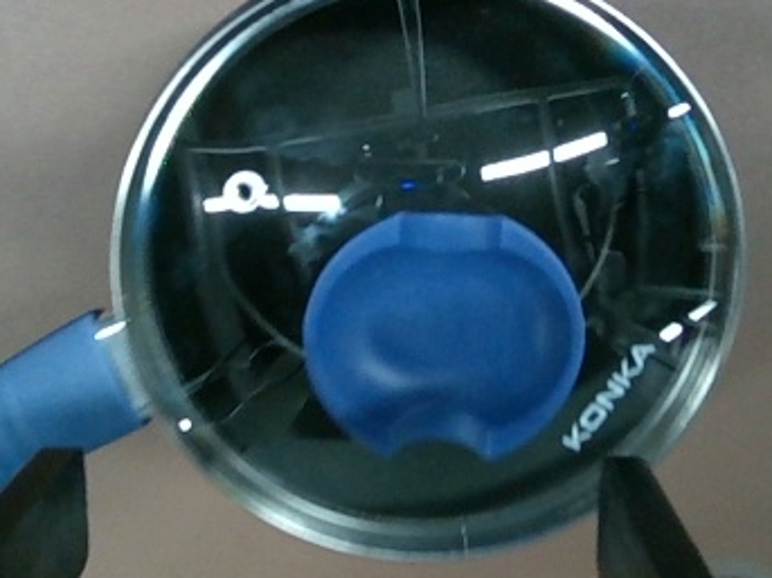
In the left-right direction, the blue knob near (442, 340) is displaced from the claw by 2 cm right.
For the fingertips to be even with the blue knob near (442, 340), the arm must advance 3 cm.
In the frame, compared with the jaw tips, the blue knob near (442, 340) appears higher.
